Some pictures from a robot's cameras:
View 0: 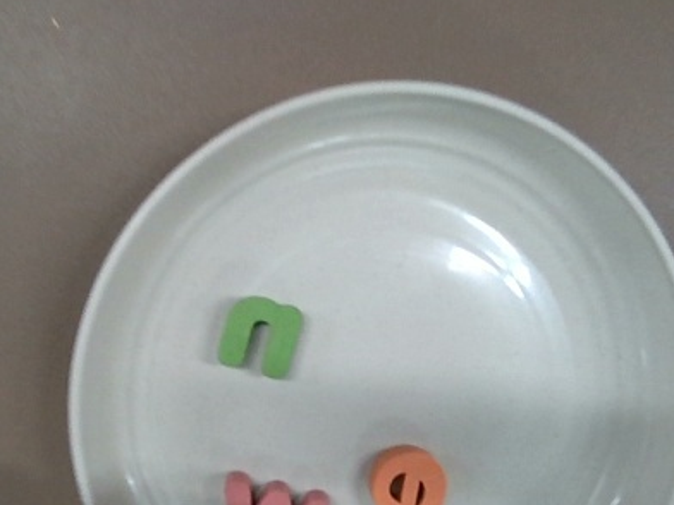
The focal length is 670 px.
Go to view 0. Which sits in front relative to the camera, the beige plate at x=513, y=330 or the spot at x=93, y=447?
The spot at x=93, y=447
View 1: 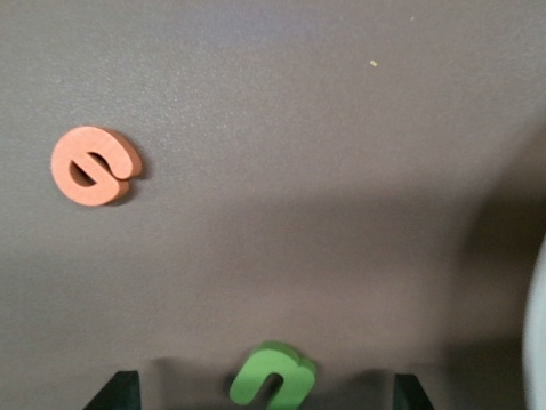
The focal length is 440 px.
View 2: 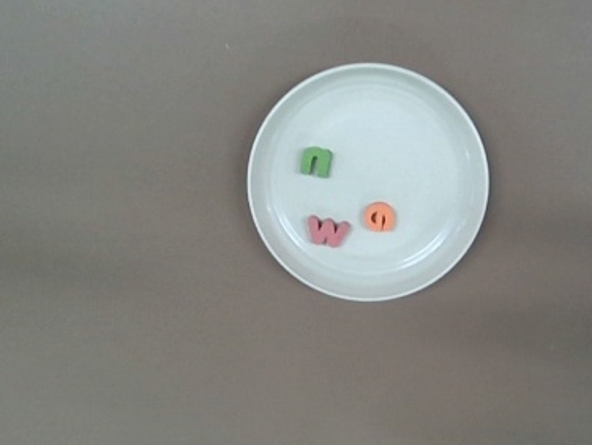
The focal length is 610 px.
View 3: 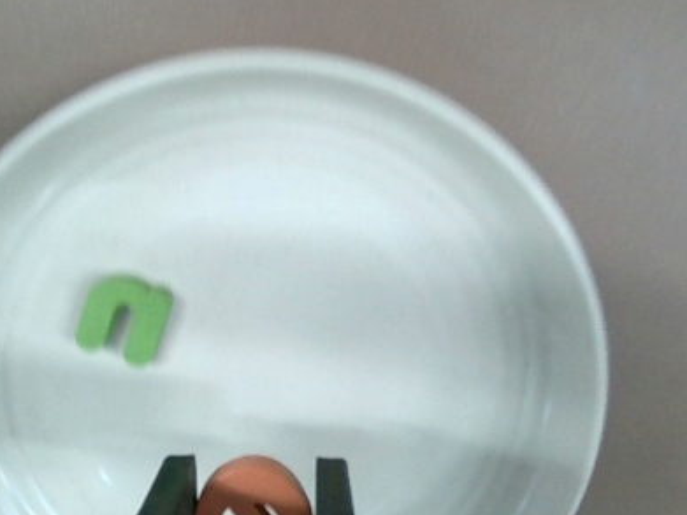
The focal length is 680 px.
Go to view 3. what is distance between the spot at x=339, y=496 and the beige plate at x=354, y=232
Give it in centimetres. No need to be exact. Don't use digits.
Eight centimetres
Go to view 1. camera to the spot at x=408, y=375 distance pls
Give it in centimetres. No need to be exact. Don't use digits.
Fourteen centimetres
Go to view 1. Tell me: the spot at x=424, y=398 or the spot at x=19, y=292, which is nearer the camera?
The spot at x=424, y=398
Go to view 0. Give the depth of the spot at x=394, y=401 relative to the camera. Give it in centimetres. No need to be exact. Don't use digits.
Twenty-two centimetres
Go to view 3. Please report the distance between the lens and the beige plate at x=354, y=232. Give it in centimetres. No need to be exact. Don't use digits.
Twenty centimetres
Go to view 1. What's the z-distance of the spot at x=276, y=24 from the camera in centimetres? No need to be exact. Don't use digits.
Fourteen centimetres
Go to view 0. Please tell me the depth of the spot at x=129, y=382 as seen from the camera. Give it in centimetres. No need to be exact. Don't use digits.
Twenty centimetres
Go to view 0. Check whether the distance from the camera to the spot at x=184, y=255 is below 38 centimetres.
Yes
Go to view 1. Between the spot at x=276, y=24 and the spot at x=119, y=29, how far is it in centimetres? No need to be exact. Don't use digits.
Five centimetres
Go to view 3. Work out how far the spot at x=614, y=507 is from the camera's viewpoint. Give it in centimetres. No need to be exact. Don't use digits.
Twenty-four centimetres
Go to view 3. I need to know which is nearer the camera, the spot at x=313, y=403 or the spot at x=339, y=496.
The spot at x=339, y=496
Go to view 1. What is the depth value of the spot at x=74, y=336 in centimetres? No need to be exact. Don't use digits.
Sixteen centimetres
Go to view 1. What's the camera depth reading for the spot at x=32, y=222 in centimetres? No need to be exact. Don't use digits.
Sixteen centimetres
